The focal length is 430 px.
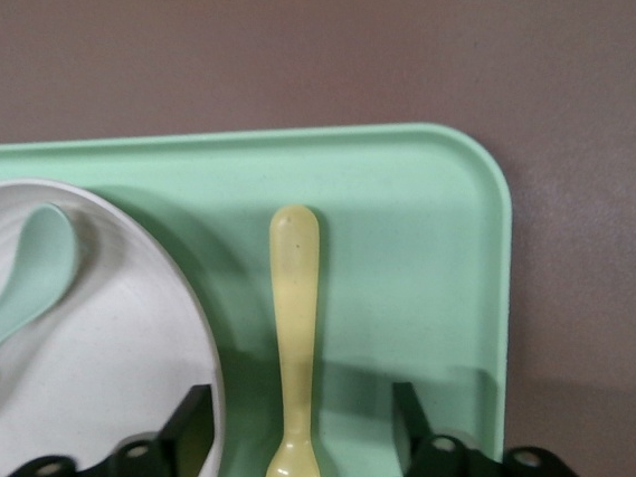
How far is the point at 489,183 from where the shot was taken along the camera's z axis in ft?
0.527

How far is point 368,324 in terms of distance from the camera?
181 mm

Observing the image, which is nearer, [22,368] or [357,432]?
[357,432]

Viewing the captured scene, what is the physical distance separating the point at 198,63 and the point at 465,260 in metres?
0.150

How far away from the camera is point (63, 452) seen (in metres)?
0.227

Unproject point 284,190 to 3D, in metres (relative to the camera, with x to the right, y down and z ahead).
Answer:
(-0.015, -0.021, 0.191)

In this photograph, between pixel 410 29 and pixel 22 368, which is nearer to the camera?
pixel 410 29

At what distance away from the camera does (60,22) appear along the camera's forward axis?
0.227 metres

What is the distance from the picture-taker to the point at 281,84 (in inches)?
7.57

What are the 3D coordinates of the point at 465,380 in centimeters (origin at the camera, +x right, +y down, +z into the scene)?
(5.9, 5.7, 17.0)

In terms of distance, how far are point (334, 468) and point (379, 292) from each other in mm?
81

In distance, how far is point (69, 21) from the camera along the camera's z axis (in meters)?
0.226

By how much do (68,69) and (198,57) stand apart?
76mm

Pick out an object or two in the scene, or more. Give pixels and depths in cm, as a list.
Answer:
- grey-green spoon (21, 293): 21.3 cm
- cream plate (105, 345): 21.8 cm
- light-green tray (418, 255): 17.4 cm
- slim yellow fork (293, 311): 18.6 cm

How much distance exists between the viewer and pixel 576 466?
161mm

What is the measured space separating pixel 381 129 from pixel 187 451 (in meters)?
0.132

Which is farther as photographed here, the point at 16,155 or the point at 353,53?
the point at 16,155

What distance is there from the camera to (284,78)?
0.192 m
